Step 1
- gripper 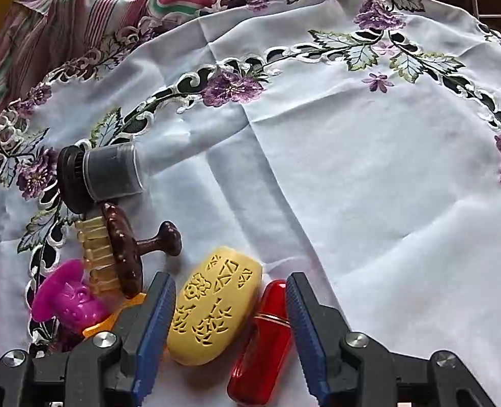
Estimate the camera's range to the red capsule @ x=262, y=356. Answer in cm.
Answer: 14.9 centimetres
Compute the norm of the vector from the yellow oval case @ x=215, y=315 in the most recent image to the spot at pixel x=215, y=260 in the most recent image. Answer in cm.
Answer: 3.4 centimetres
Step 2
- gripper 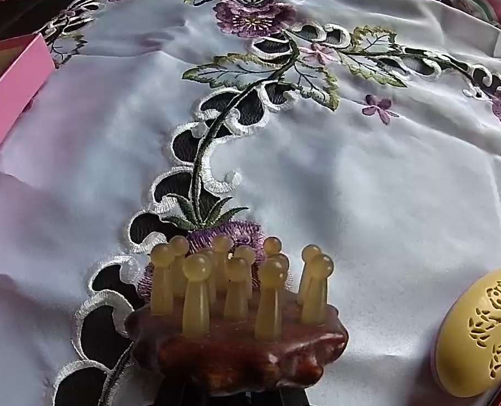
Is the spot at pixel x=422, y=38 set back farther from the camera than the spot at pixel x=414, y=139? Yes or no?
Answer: yes
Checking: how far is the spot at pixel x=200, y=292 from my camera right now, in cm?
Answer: 8.1 centimetres
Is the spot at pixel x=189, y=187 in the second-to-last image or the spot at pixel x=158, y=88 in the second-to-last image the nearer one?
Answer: the spot at pixel x=189, y=187 in the second-to-last image
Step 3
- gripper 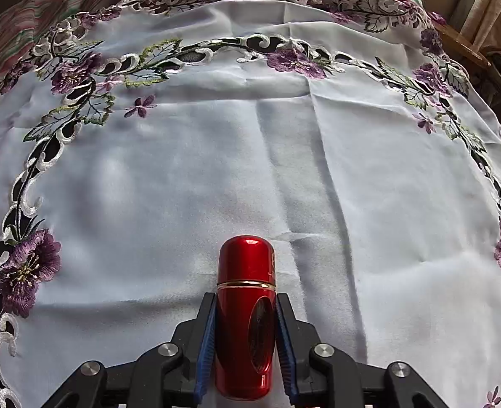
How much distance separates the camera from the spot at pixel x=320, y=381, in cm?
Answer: 6.2 centimetres
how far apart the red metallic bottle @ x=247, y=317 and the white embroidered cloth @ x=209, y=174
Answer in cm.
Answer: 9.0 centimetres
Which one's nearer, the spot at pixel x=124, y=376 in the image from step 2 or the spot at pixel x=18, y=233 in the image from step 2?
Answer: the spot at pixel x=124, y=376 in the image from step 2
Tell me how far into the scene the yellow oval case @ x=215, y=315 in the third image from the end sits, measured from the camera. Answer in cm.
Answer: 16.3 centimetres
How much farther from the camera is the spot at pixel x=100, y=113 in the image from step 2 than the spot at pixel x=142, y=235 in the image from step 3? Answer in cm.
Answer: 4.6 centimetres
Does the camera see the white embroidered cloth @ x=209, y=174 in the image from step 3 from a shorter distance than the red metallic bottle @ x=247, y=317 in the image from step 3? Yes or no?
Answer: no
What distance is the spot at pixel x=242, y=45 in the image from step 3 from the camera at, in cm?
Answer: 22.9 centimetres
